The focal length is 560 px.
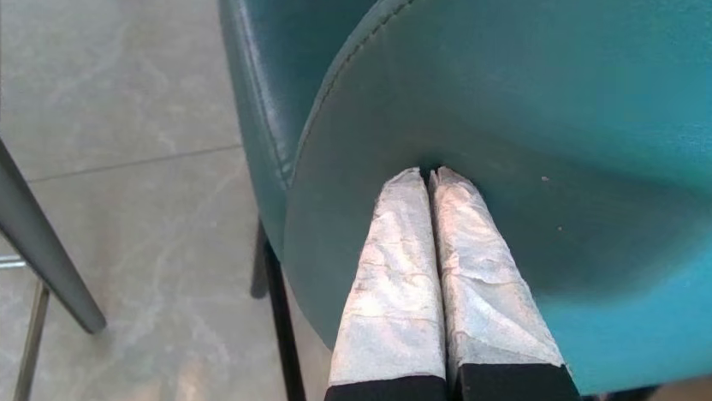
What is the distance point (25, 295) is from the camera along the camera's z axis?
2.863ft

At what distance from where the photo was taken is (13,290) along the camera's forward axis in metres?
0.877

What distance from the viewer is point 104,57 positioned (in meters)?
1.241

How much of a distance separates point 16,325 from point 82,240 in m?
0.167

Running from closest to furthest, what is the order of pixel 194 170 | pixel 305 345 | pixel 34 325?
pixel 34 325, pixel 305 345, pixel 194 170

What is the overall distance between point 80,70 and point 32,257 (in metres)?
0.693

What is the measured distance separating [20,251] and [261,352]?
14.41 inches

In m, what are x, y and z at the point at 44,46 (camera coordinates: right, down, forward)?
(-0.678, -0.336, 1.243)

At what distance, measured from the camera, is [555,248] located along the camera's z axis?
5.95 inches

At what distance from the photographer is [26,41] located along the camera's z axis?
124.8 centimetres

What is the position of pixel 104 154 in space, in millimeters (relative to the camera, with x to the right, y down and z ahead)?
(-474, -87, 1070)

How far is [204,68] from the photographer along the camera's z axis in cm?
125.7

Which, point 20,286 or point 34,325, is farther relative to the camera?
point 20,286

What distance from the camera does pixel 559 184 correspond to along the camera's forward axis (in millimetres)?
133

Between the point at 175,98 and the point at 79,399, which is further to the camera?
the point at 175,98

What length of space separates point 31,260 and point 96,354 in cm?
23.8

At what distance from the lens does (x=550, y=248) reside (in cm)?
15.1

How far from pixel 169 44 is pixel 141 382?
797 millimetres

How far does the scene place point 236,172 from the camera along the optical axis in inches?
42.29

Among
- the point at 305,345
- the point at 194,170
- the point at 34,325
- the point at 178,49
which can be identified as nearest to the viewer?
the point at 34,325

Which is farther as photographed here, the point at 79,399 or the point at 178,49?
the point at 178,49

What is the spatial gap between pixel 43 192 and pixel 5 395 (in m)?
0.369

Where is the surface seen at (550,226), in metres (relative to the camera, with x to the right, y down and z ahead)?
(0.052, 0.007, 0.145)
